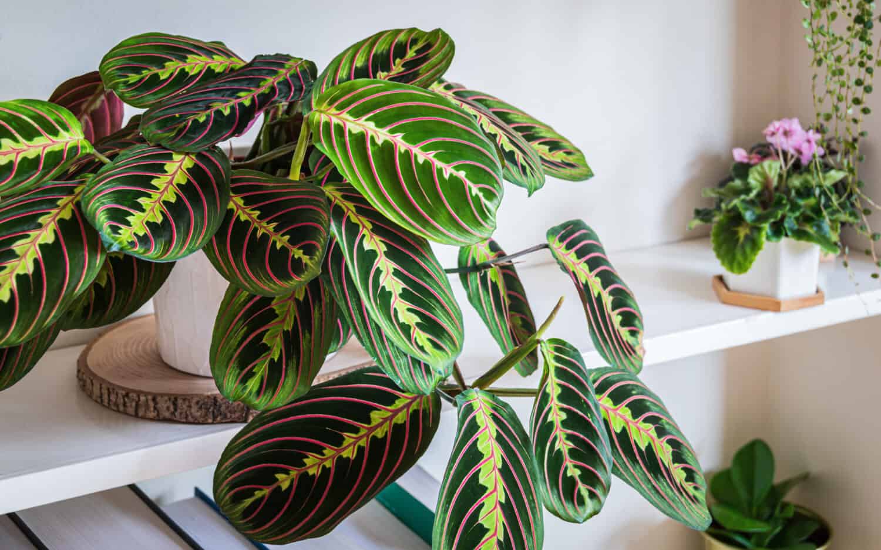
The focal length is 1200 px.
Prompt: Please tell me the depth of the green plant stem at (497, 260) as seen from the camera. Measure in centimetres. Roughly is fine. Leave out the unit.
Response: 74

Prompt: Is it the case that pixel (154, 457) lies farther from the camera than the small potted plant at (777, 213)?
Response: No.

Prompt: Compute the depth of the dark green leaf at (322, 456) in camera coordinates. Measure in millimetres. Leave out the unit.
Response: 656

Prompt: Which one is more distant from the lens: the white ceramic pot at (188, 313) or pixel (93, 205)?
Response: white ceramic pot at (188, 313)

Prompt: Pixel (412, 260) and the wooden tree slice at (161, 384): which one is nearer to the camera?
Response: pixel (412, 260)

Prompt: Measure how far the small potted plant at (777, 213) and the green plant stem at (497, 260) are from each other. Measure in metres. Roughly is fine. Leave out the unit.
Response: 0.33

